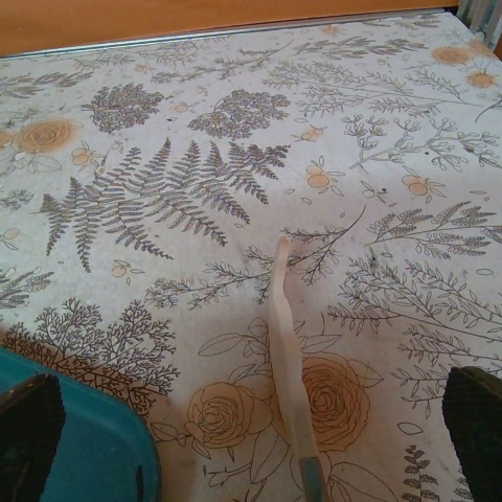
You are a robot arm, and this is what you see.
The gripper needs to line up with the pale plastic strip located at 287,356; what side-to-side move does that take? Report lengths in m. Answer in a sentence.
To line the gripper up with the pale plastic strip located at 287,356, it needs to move 0.015 meters to the right.

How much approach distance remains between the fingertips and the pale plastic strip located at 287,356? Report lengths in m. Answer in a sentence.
In the pointing direction, the distance still to close between the jaws and the pale plastic strip located at 287,356 is 0.060 meters.

